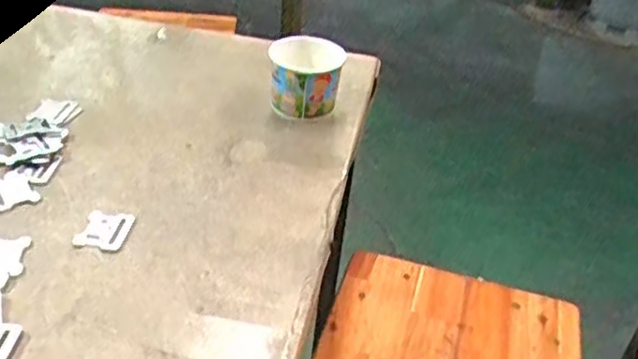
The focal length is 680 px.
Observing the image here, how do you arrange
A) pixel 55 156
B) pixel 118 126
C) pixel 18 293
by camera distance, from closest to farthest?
1. pixel 18 293
2. pixel 55 156
3. pixel 118 126

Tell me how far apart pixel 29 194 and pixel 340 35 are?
7.438 feet

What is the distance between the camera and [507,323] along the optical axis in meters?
0.817

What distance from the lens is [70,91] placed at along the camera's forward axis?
2.798 ft

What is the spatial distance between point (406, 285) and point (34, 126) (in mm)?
476

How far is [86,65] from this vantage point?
905 mm

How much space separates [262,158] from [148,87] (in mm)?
217

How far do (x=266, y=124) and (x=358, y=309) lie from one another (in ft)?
0.809

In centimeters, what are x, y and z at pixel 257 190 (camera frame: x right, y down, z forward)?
(-6.5, 1.1, 72.1)

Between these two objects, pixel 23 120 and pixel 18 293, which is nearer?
pixel 18 293

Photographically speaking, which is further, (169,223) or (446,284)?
(446,284)

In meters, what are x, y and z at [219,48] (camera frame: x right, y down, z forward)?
(-0.142, -0.187, 0.972)

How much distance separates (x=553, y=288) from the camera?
88.67 inches

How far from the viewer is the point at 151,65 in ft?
3.041

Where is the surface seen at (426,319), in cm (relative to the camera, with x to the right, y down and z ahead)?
(12.8, 16.7, 81.2)

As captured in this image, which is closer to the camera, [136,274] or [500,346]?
[136,274]

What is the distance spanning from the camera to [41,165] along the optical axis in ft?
2.333

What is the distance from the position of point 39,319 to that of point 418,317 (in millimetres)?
435

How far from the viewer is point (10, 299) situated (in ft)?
1.858

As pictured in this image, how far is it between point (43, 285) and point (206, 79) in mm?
398

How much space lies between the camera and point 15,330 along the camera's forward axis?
0.537 m

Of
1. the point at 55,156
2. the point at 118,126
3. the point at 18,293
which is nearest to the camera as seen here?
the point at 18,293

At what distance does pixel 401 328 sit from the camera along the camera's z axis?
0.793m
